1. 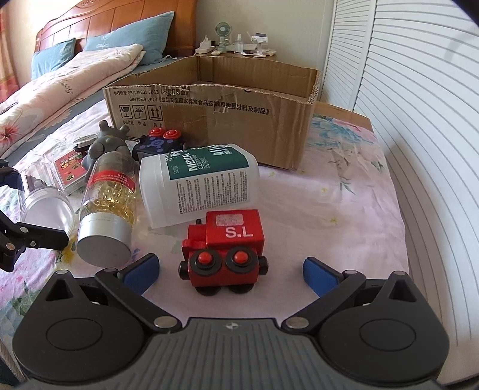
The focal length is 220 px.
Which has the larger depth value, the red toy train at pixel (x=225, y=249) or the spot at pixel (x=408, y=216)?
The spot at pixel (x=408, y=216)
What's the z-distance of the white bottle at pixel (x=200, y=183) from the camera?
14.6 centimeters
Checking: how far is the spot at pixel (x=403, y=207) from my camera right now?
34.2 centimeters
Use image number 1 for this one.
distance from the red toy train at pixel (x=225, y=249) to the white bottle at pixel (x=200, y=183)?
4.6 centimeters
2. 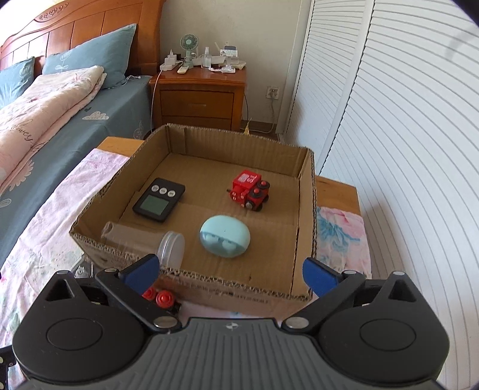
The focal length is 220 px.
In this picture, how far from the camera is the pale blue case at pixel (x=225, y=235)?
25.4 centimeters
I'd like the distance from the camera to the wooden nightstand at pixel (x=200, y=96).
99.9 centimeters
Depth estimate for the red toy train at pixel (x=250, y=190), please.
30.4 centimeters
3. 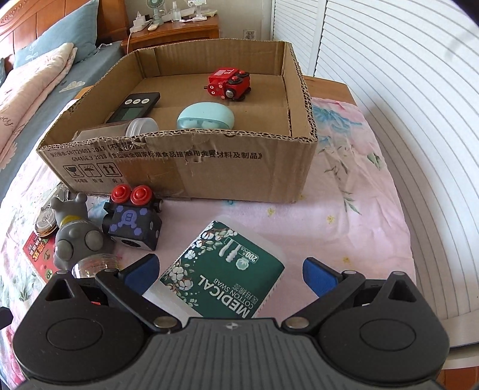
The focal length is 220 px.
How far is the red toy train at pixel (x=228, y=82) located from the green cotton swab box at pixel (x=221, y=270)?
22.1 centimeters
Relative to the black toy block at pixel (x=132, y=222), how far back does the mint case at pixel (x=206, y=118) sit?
4.4 centimeters
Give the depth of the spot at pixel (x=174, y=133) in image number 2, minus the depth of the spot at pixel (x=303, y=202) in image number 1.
16.9 centimeters
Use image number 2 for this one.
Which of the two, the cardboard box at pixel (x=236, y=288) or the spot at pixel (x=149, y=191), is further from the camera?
The spot at pixel (x=149, y=191)
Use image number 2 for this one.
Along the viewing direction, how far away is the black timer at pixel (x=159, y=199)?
29.8 centimeters
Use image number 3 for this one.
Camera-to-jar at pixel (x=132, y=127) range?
16.8 centimeters
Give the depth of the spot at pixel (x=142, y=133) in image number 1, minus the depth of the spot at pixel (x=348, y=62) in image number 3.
-15.5 centimeters
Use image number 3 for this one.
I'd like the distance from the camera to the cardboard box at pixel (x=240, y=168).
15.8 centimeters
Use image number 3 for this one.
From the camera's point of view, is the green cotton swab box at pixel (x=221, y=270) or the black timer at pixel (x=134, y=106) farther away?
The black timer
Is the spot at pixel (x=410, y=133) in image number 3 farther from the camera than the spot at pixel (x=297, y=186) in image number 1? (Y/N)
Y
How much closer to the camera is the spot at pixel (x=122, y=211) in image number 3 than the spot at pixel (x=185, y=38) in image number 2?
77.3 centimeters
